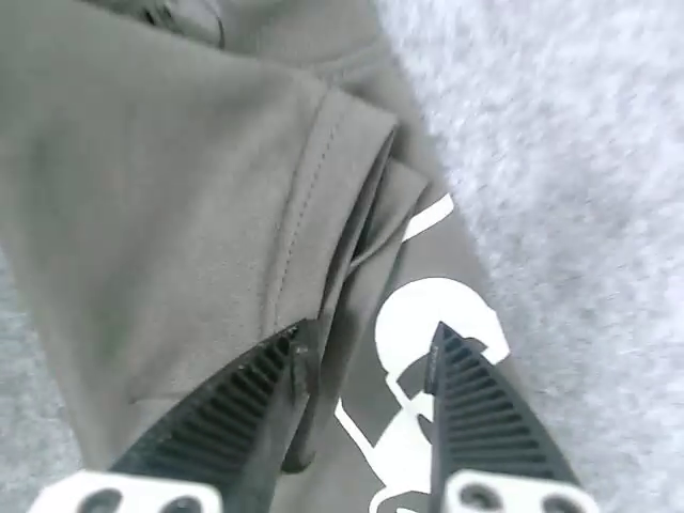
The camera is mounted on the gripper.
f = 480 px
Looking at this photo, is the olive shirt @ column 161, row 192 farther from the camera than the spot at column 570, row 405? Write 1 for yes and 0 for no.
0
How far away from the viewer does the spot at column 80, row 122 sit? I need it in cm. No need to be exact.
13
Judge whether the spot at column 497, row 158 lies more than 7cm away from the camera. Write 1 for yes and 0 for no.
1
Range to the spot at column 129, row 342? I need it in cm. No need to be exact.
14
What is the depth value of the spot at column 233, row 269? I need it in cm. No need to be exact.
14
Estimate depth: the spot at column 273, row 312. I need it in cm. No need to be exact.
14
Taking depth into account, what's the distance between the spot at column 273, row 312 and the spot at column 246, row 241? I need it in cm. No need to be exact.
2
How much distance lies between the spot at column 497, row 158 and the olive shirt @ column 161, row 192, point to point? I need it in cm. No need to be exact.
10
